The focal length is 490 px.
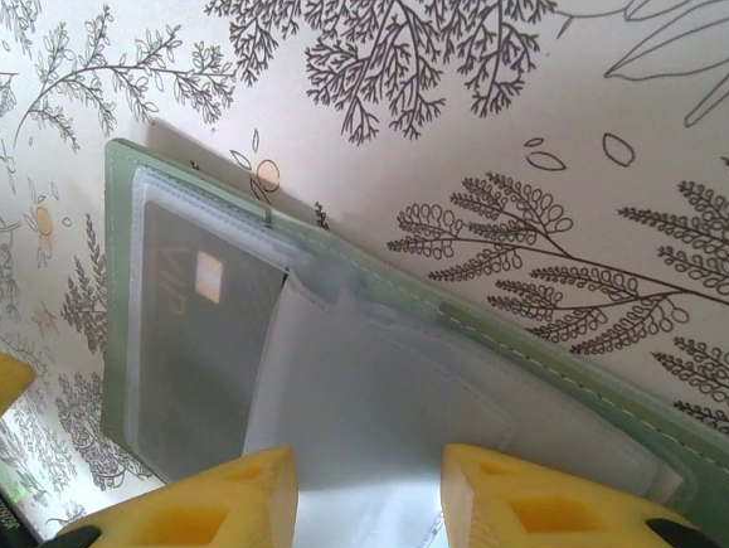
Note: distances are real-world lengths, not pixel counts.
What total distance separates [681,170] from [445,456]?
6.0 centimetres

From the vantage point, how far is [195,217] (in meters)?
0.119

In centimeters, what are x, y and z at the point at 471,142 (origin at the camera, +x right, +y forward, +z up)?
(1.8, 8.3, 2.2)

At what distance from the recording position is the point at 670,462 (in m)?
0.074

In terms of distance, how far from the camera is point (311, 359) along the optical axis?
0.331 ft

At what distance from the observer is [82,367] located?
19.3cm

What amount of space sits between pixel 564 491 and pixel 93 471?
0.207m

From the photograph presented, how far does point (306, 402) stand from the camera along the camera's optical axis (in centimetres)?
10.4

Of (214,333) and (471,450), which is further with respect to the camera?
(214,333)

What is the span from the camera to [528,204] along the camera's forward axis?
0.262 feet

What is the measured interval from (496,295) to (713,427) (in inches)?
1.44

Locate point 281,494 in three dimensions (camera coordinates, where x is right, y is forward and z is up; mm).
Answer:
(-14, 79, -36)

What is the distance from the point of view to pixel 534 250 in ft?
0.264

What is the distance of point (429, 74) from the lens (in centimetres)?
8.5

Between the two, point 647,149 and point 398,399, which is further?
point 398,399

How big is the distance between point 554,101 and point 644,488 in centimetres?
6.1

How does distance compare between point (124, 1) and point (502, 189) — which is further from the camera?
point (124, 1)

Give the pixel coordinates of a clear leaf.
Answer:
(373,407)
